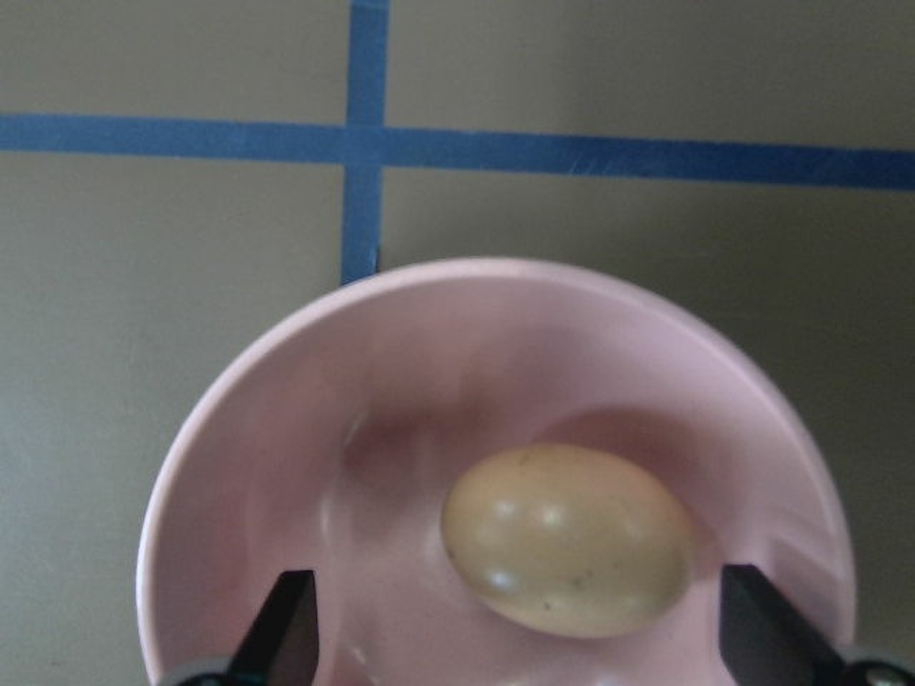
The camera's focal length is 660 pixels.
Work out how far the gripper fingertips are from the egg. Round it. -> Looks like 0.03 m.
